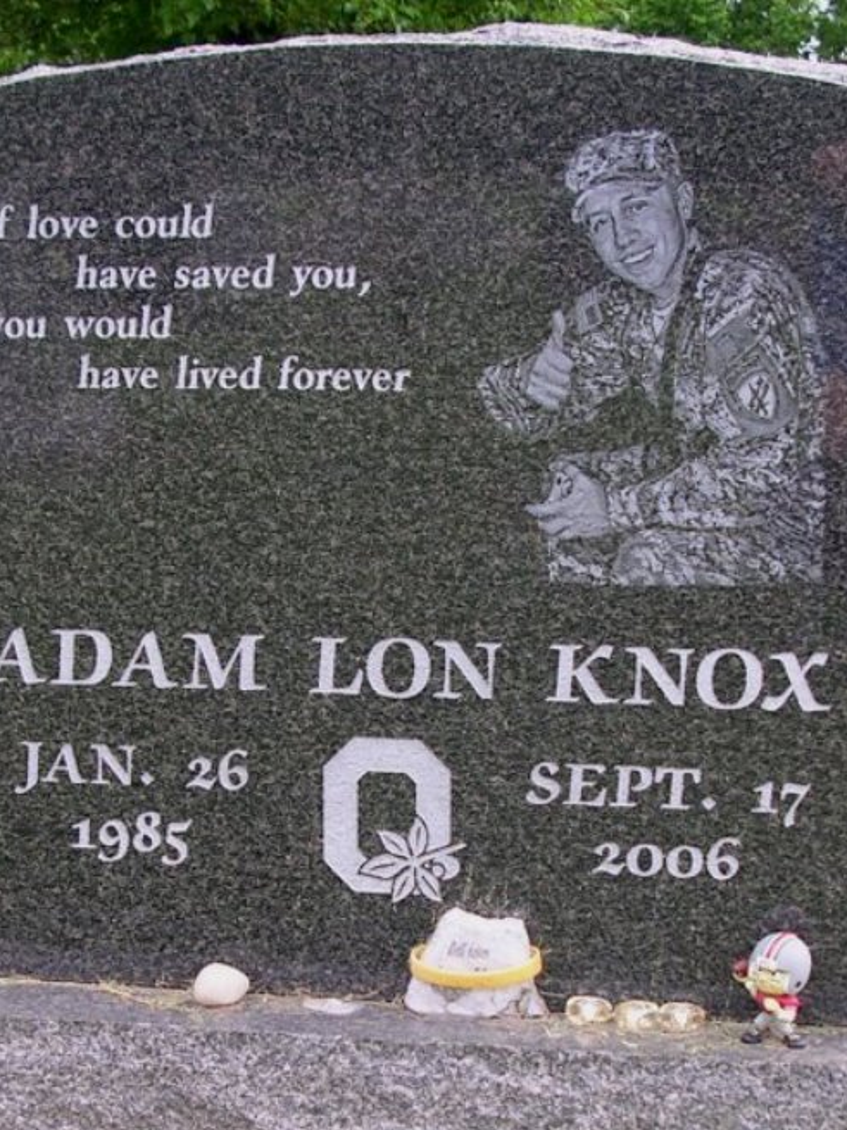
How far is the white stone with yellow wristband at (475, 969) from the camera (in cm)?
264.1
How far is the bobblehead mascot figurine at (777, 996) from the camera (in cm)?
255.7
